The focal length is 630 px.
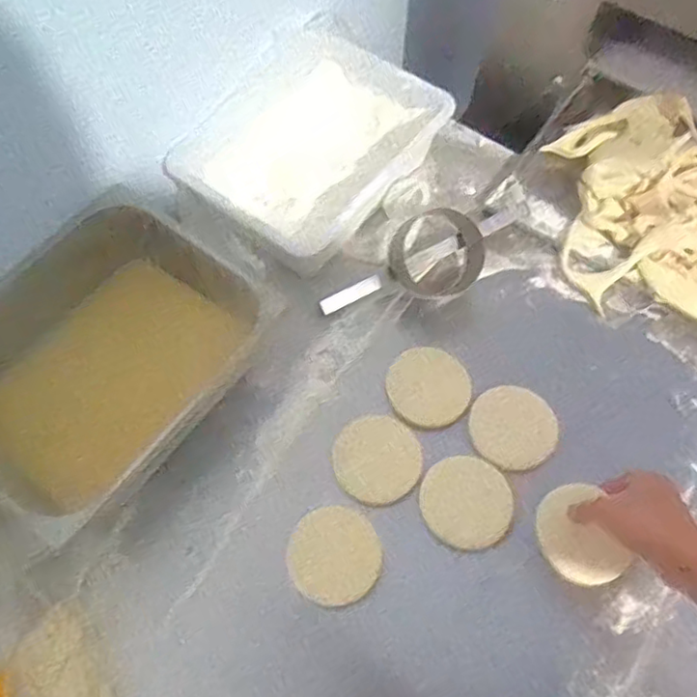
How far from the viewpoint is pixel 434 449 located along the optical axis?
686 millimetres

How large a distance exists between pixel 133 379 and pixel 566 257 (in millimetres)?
556

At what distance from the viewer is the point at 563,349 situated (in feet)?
2.510

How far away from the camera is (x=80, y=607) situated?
60.5cm

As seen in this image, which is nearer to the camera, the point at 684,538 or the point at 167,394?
the point at 684,538

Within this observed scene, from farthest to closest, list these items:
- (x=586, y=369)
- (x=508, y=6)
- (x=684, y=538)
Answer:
1. (x=508, y=6)
2. (x=586, y=369)
3. (x=684, y=538)

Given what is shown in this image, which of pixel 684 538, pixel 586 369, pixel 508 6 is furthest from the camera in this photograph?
pixel 508 6

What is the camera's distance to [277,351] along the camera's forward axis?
0.714 meters

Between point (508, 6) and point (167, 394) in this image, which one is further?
point (508, 6)

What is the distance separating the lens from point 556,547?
2.115 ft

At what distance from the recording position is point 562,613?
62.1 centimetres

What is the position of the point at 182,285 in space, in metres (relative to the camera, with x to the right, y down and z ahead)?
(-0.198, -0.076, 0.750)

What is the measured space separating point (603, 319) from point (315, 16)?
55.1cm

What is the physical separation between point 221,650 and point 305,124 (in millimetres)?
660

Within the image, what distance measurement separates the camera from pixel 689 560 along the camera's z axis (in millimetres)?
475

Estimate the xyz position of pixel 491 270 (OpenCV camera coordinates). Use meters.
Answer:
(0.182, -0.099, 0.797)

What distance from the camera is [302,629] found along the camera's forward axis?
61.8cm

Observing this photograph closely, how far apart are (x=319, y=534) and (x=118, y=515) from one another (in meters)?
0.208

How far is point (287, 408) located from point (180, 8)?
0.490m

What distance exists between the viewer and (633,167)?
838 mm

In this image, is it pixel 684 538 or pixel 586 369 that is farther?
pixel 586 369

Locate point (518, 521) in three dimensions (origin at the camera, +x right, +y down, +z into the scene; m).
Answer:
(0.178, 0.181, 0.656)
